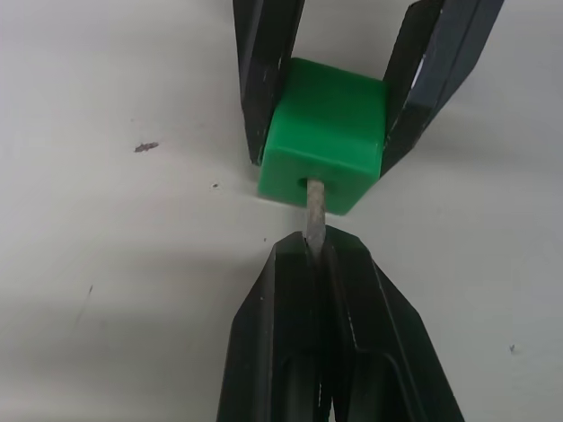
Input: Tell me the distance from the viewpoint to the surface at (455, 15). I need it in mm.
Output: 70
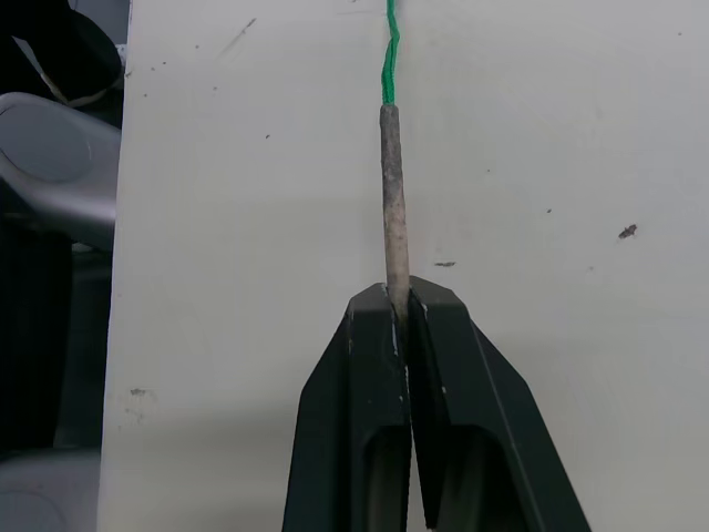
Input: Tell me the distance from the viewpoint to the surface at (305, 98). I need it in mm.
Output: 145
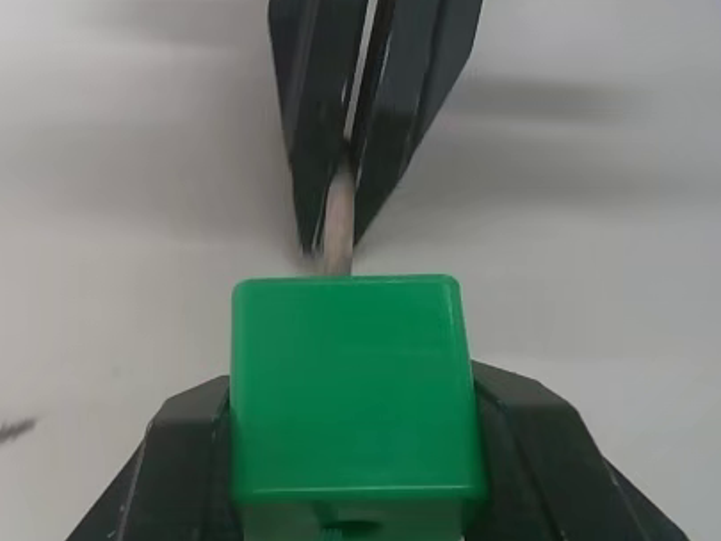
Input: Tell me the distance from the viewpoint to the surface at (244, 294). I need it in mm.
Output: 88
